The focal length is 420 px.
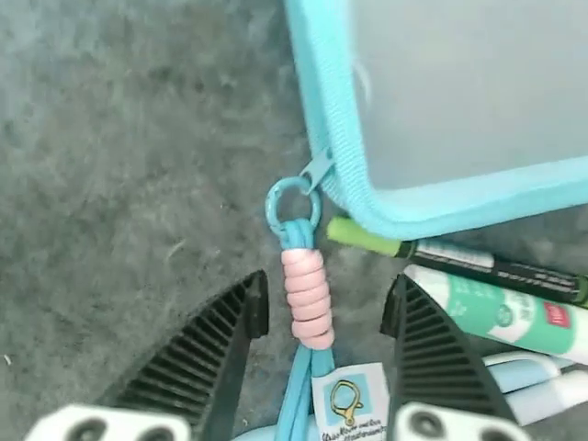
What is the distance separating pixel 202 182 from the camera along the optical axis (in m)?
0.16

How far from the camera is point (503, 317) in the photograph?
6.08 inches

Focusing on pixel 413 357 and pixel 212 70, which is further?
pixel 212 70

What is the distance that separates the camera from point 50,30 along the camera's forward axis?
0.15m

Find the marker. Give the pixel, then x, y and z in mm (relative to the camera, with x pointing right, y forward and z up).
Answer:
(441, 257), at (58, 158, -16)

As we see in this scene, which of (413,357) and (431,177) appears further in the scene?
(431,177)

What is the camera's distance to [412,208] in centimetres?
15.3

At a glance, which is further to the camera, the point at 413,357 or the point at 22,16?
the point at 22,16

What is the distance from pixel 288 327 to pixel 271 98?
0.09 m

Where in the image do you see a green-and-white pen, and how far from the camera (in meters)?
[496,309], 0.154 meters

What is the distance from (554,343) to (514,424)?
0.10m

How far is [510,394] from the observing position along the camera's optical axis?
0.17 m

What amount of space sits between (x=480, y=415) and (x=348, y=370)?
9.4cm

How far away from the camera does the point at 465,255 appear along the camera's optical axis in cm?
16.0

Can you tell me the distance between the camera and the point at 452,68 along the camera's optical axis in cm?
15.9

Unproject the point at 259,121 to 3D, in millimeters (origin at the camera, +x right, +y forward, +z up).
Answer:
(-11, 159, 36)

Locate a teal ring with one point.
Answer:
(293, 201)

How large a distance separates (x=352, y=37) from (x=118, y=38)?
8.7 cm

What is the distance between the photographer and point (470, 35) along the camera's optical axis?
0.520 ft

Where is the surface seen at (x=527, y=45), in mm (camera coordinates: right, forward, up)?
(91, 159, 65)
